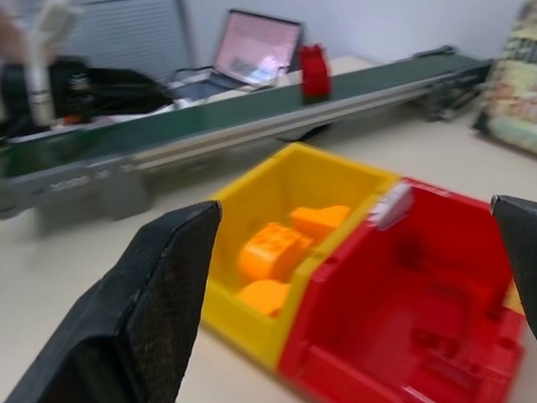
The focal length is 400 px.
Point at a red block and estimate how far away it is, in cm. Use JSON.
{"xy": [404, 330], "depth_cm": 28.5}
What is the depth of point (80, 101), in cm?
35.9
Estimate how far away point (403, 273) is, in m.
0.33
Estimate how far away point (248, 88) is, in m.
0.73
